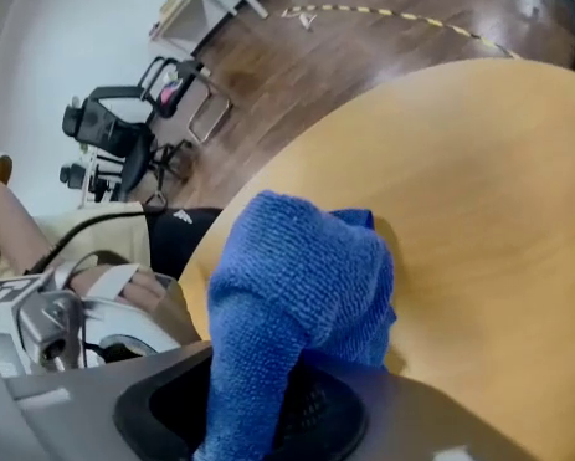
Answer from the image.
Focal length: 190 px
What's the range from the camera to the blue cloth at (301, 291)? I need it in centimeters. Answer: around 7.1 cm
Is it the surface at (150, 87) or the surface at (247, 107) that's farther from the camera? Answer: the surface at (247, 107)
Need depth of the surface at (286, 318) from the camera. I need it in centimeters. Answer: around 6.9 cm
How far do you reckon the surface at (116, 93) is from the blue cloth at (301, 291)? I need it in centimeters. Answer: around 167.0 cm
